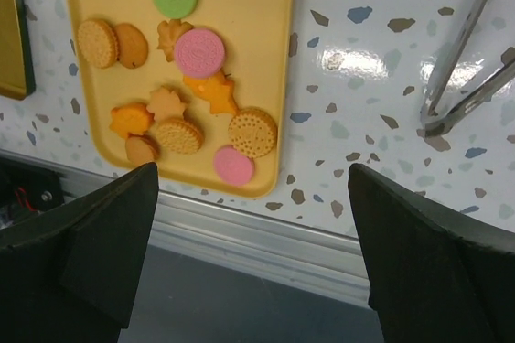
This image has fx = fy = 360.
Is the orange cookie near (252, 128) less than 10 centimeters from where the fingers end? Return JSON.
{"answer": false}
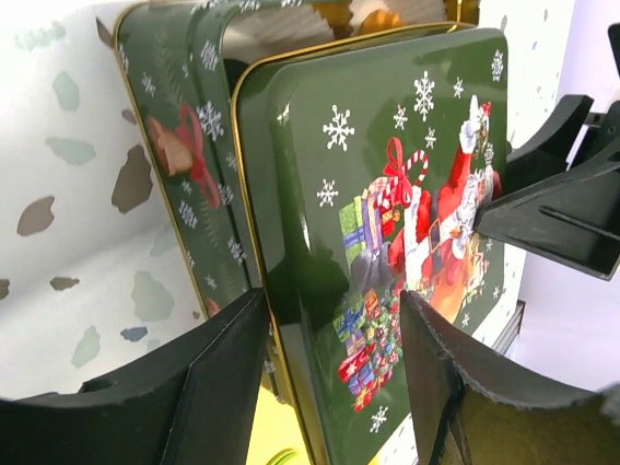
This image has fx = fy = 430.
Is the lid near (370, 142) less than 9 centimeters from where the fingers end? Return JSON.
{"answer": true}
